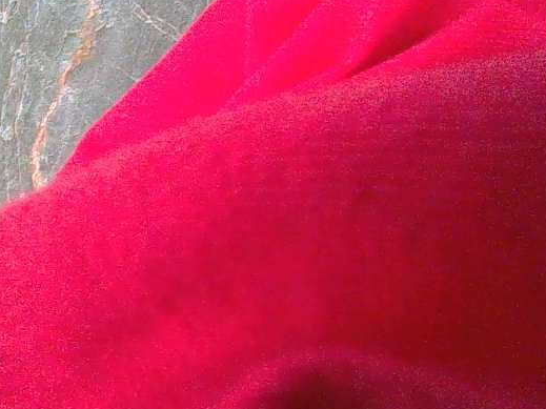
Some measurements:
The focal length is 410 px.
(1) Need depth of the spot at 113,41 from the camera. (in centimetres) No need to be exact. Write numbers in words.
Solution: fourteen centimetres
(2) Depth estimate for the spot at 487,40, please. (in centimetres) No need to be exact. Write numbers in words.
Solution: eight centimetres
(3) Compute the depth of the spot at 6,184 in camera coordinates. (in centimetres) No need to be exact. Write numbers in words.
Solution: eighteen centimetres
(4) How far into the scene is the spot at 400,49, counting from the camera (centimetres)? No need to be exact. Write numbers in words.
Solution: eight centimetres
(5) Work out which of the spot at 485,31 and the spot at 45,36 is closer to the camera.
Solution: the spot at 485,31
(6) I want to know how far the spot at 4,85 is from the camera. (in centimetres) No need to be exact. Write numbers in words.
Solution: seventeen centimetres
